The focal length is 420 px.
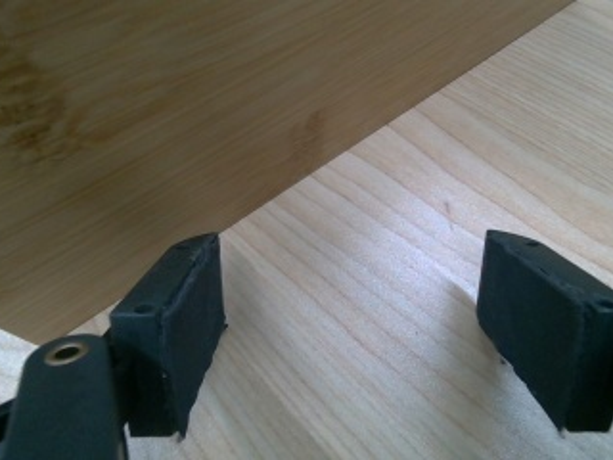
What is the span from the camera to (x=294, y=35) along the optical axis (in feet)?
0.282

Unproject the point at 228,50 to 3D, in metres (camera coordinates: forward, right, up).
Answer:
(0.078, -0.014, 0.034)

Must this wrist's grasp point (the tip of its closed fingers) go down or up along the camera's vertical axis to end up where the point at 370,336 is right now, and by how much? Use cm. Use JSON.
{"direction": "down", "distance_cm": 2.0}

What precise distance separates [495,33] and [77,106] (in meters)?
0.138

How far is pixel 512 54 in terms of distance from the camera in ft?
0.509

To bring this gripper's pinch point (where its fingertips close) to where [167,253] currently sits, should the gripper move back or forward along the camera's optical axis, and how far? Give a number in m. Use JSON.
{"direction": "back", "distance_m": 0.026}

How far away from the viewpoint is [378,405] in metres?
0.095

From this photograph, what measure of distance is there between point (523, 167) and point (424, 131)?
3.3cm

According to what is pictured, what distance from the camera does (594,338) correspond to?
6.0 centimetres

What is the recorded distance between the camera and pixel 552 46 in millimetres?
157

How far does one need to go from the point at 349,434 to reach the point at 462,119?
104 millimetres

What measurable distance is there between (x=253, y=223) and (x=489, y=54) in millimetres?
110

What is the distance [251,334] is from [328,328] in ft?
0.063

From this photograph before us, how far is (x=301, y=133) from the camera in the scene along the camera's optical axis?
0.111m

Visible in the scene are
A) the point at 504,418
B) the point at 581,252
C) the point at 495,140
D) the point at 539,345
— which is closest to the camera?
the point at 539,345

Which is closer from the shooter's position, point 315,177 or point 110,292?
point 110,292

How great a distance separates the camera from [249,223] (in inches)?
4.72

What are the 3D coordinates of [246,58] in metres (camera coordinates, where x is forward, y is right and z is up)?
(0.082, -0.012, 0.034)

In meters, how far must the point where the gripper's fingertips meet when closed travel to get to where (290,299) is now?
0.020

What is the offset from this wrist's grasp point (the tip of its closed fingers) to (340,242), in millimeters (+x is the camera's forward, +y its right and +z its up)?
(4, -2, 3)

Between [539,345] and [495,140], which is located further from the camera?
[495,140]

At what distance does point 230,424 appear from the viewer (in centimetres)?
9.3

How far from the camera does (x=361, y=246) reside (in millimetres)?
115

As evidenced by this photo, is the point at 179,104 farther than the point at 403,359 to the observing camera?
No

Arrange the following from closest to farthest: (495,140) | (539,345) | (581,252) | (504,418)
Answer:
(539,345) < (504,418) < (581,252) < (495,140)

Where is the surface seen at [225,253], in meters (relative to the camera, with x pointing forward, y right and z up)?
(0.115, -0.022, -0.007)

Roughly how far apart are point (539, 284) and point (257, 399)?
0.211 ft
